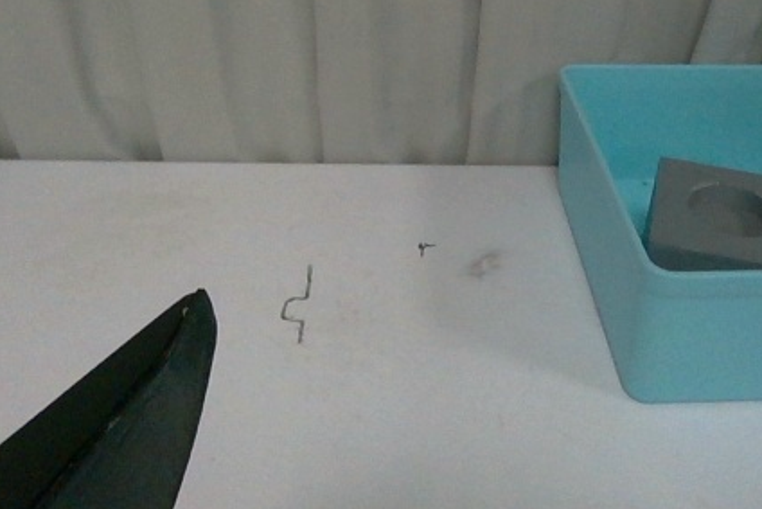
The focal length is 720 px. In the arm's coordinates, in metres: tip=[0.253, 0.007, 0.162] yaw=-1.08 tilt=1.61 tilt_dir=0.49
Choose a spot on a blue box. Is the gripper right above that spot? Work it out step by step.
Blue box: at (692, 335)
Where the gripper would land: below the picture
Error right in the picture ≈ 0.135 m
Error up in the picture ≈ 0.200 m
Picture right, in the arm's axes = (cos(yaw), sin(yaw)) = (cos(-1.08), sin(-1.08)) = (0.471, -0.882)
Picture up, in the arm's axes = (-sin(yaw), cos(yaw)) = (0.882, 0.471)
Move = error right × picture right + error up × picture up = 0.135 × (0.471, -0.882) + 0.200 × (0.882, 0.471) = (0.240, -0.025) m
Goal = tip + move = (0.253, 0.007) + (0.240, -0.025) = (0.493, -0.018) m
Length of the move = √(0.240² + (-0.025)²) = 0.241 m
Lined up (within 0.02 m)? 0.241 ≥ 0.02, so no
